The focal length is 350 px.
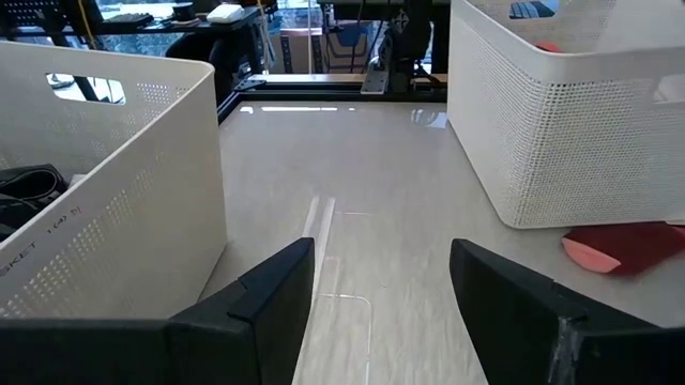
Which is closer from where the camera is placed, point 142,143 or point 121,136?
point 142,143

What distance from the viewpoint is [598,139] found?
32.7 centimetres

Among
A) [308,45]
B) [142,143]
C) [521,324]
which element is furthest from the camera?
[308,45]

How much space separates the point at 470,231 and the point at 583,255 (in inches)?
4.88

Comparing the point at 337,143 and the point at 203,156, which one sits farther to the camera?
the point at 337,143

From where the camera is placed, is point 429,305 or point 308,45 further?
point 308,45

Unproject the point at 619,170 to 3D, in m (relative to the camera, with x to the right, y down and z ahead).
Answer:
(0.277, -0.027, 0.347)

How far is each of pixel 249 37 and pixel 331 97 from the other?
2021mm

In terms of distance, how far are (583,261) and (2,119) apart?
2.222 feet

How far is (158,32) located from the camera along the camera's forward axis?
2058mm

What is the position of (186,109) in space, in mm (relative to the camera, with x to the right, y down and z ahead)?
(-128, -71, 279)

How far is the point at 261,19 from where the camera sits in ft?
8.608

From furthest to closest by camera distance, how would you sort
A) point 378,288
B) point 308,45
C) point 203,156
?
point 308,45, point 378,288, point 203,156

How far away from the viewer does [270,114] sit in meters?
0.768

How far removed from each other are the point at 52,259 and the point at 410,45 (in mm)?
657

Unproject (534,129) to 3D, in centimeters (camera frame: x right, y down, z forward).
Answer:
(18.5, -6.6, 33.8)

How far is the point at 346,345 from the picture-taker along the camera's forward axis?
1.077ft

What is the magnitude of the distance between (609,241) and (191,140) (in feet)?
1.482

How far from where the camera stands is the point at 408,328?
0.343 metres

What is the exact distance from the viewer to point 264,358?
0.204 feet

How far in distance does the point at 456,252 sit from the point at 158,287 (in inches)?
10.47

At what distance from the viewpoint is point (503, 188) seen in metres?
0.417

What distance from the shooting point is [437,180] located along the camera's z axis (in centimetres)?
53.8
